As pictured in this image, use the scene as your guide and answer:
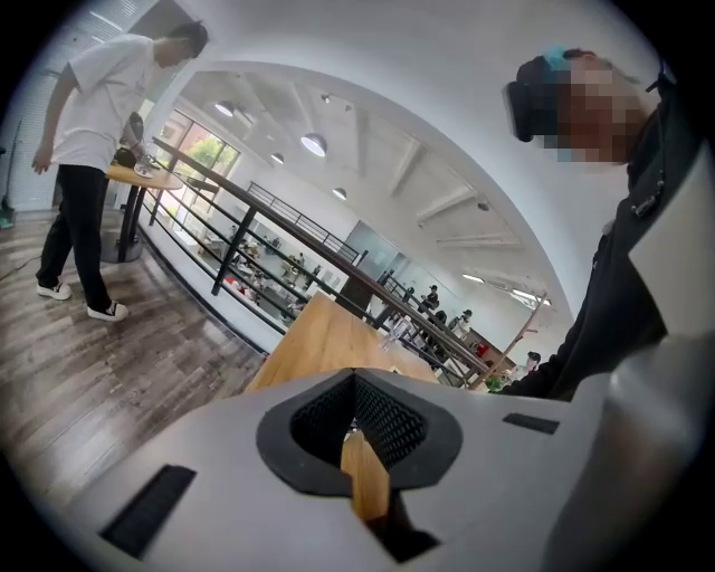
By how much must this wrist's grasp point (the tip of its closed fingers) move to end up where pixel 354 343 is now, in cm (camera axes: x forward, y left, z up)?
(64.8, 1.5, -21.6)

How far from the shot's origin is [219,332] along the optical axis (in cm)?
105.3

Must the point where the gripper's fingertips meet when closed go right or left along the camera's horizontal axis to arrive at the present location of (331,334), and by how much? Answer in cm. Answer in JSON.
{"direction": "left", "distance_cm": 11.4}

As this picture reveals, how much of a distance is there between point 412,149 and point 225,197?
591.5 cm

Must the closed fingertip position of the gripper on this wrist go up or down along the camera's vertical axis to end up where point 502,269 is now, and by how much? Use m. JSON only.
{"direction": "up", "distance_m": 0.534}

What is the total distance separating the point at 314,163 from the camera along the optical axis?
5287mm

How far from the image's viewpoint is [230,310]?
1206 millimetres

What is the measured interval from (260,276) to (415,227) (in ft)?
19.158

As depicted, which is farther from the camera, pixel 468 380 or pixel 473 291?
pixel 473 291

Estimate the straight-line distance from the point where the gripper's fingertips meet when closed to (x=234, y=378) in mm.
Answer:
1226

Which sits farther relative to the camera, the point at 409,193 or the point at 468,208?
the point at 409,193

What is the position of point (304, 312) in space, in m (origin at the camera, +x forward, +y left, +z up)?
(0.709, 0.225, -0.116)

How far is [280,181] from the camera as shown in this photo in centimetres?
581.4

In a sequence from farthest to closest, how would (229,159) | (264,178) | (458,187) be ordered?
(264,178), (229,159), (458,187)

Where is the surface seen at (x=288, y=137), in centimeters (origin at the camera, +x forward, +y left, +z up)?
(425.7, 221.5, 487.8)

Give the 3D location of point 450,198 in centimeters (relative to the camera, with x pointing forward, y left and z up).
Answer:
(359.5, -235.9, 218.5)

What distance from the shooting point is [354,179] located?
17.981 feet

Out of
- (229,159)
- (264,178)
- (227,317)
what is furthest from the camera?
(264,178)

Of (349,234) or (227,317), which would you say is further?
(349,234)

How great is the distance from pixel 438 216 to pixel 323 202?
425.0 centimetres

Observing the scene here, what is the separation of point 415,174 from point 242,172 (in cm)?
623.0

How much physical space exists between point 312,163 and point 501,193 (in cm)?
638.3

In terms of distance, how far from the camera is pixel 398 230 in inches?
229.96

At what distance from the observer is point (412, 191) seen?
4.690m

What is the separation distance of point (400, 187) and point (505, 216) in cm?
465.2

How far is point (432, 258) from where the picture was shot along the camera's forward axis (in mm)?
5791

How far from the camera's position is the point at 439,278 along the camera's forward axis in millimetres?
5729
